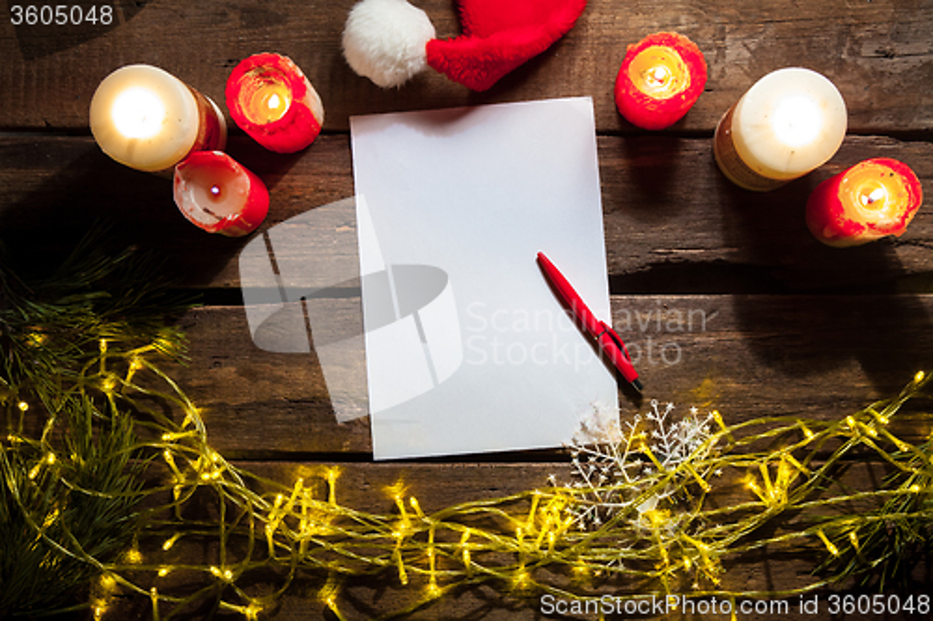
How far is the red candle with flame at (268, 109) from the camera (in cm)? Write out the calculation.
Edge pixels: (274, 53), (274, 152)
True size across the view ≈ 11.1 cm
Size in the image = 152 - 53 = 99 px
Focal length ≈ 530 px
Distance from the camera = focal length · true size / size in the image = 530 · 11.1 / 99 = 59.4 cm
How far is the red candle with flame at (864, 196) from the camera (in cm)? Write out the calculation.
Edge pixels: (807, 201), (921, 201)
True size across the view ≈ 12.2 cm
Size in the image = 921 - 807 = 114 px
Distance from the camera = focal length · true size / size in the image = 530 · 12.2 / 114 = 56.7 cm
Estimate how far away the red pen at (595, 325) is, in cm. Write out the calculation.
Edge pixels: (536, 256), (642, 386)
True size across the view ≈ 19.6 cm
Size in the image = √((642 - 536)² + (386 - 256)²) = 168 px
Distance from the camera = focal length · true size / size in the image = 530 · 19.6 / 168 = 61.8 cm
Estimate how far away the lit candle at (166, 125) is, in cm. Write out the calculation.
Edge pixels: (89, 118), (224, 118)
True size across the view ≈ 14.4 cm
Size in the image = 224 - 89 = 135 px
Distance from the camera = focal length · true size / size in the image = 530 · 14.4 / 135 = 56.5 cm
